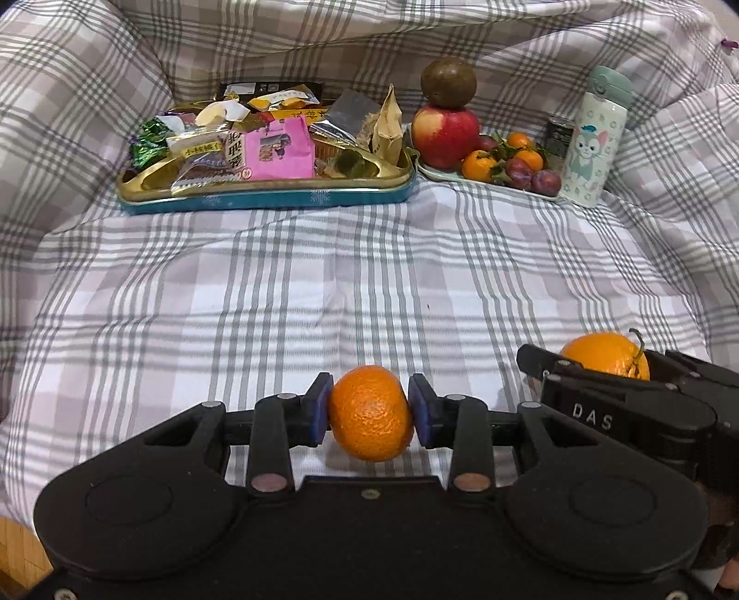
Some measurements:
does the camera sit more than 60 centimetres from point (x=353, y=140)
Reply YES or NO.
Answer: NO
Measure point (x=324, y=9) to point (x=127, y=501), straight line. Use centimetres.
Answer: 39.7 centimetres
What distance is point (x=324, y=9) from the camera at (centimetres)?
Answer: 25.7 centimetres
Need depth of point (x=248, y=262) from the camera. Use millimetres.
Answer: 250 millimetres
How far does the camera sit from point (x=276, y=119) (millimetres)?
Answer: 301 millimetres
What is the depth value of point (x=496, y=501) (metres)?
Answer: 0.054 metres
